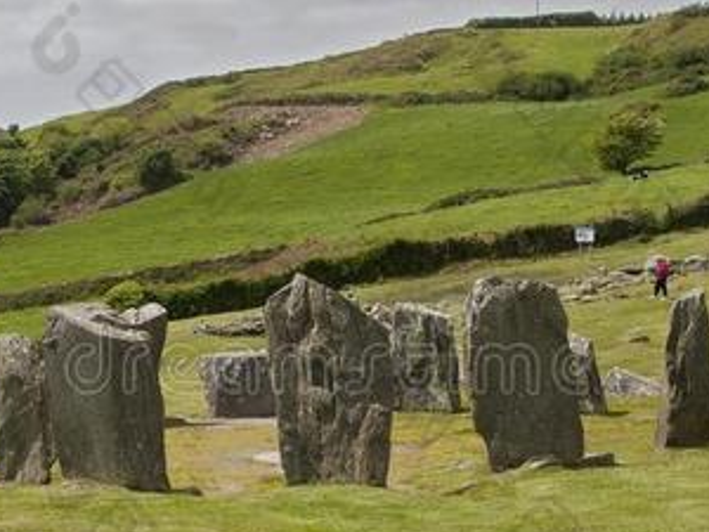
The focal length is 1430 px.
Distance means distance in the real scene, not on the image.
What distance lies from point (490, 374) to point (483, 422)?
2.65 feet

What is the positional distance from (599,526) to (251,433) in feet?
41.6

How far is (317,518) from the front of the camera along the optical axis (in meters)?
17.8

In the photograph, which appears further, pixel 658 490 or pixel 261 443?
pixel 261 443

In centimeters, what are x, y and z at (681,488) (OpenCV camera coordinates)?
(416, 282, 1804)

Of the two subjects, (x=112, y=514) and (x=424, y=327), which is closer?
(x=112, y=514)

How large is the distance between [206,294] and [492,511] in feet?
142

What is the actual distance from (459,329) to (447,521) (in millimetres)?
29110

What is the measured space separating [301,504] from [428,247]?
148 ft

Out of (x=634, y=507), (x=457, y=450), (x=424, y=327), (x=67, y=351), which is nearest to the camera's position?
(x=634, y=507)

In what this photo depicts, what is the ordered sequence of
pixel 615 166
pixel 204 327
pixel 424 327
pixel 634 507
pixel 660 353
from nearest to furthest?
pixel 634 507 < pixel 424 327 < pixel 660 353 < pixel 204 327 < pixel 615 166

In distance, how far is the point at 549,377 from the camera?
20856 mm

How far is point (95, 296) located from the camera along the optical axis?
6619 cm

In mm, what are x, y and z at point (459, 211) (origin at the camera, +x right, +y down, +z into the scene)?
(5209, -2682, 70887)

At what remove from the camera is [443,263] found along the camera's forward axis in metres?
63.0

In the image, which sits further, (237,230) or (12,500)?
(237,230)

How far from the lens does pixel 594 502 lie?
17643mm

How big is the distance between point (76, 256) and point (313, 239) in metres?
14.4

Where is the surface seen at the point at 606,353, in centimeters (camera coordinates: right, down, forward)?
(677, 236, 3834)

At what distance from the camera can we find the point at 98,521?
57.2 ft

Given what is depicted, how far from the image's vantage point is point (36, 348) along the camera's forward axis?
71.1ft

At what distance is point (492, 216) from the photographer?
222ft

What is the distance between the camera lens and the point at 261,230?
77372mm
